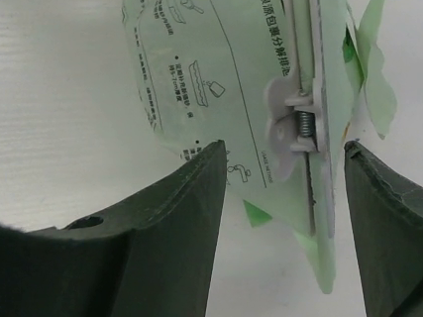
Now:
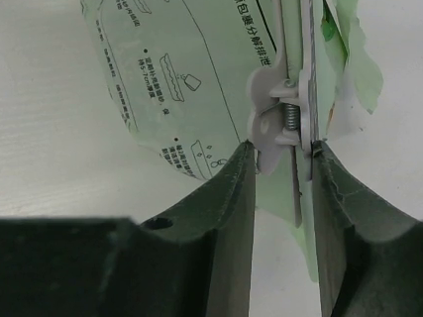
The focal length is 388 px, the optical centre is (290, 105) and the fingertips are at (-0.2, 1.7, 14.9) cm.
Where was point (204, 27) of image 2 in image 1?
[232, 38]
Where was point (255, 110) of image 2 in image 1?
[271, 117]
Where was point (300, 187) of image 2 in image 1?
[314, 195]
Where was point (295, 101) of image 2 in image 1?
[309, 108]
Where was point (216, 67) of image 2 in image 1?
[240, 76]
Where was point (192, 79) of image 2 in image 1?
[217, 86]
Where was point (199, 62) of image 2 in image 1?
[225, 71]
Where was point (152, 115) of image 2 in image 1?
[177, 117]
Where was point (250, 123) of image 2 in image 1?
[267, 129]
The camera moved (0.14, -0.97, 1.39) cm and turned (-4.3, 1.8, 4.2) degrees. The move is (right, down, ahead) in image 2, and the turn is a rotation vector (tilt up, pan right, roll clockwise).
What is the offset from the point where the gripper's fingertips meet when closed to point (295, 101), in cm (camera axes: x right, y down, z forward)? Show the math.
In image 1: (309, 108)
Lens distortion: small
Without the rotation = (309, 108) rotated by (4.3, -1.8, -4.2) degrees = (296, 78)
Shift in y = 78 - 101 = -23 px
Pixels from centre = 78 - 105 = -27 px
Depth = (focal length · move down - pixels from centre · move ahead) / shift = (388 · (-0.97) - (-27) · 1.39) / (-23) = (-376.36 - (-37.53)) / (-23) = -338.83 / (-23) = 14.7 cm
Right of the camera = (x - centre x) · depth / focal length = (295 - 290) · 14.7 / 388 = 0.2 cm
Down from the camera = (y - centre y) · depth / focal length = (101 - 105) · 14.7 / 388 = -0.2 cm
From the fingertips = (right, down, depth) - fingertips = (0.2, -0.2, 14.7) - (-0.2, 1.7, 14.9) = (0.4, -1.9, -0.2) cm
Would the fingertips close on that exact spot? maybe
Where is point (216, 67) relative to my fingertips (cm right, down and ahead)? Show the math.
In image 1: (240, 76)
Lens distortion: small
Without the rotation = (240, 76) rotated by (4.3, -1.8, -4.2) degrees = (224, 51)
Shift in y = 51 - 67 = -16 px
Pixels from centre = 51 - 105 = -54 px
Depth = (focal length · move down - pixels from centre · move ahead) / shift = (388 · (-0.97) - (-54) · 1.39) / (-16) = (-376.36 - (-75.06)) / (-16) = -301.3 / (-16) = 18.8 cm
Right of the camera = (x - centre x) · depth / focal length = (216 - 290) · 18.8 / 388 = -3.6 cm
Down from the camera = (y - centre y) · depth / focal length = (67 - 105) · 18.8 / 388 = -1.8 cm
From the fingertips = (right, down, depth) - fingertips = (-3.6, -1.8, 18.8) - (-0.2, 1.7, 14.9) = (-3.4, -3.5, 3.9) cm
Would the fingertips close on that exact spot? no
